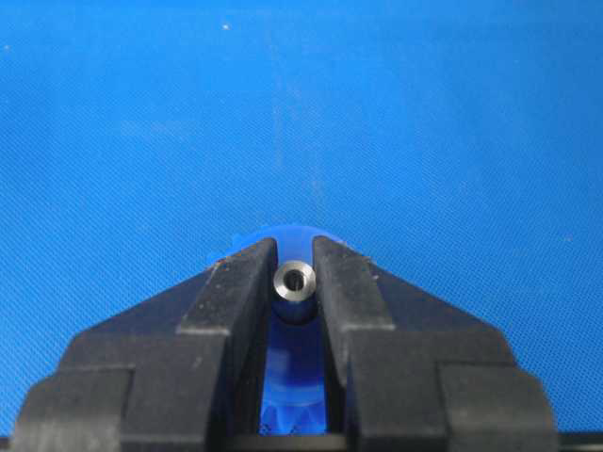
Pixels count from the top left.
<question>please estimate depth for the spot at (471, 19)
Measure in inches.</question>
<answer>11.5 in.</answer>
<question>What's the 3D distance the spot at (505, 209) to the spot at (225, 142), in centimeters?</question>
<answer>11.4 cm.</answer>
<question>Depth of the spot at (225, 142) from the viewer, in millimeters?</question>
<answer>243 mm.</answer>
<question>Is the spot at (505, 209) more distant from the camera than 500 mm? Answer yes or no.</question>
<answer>No.</answer>
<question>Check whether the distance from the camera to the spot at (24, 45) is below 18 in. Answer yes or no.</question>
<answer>Yes.</answer>
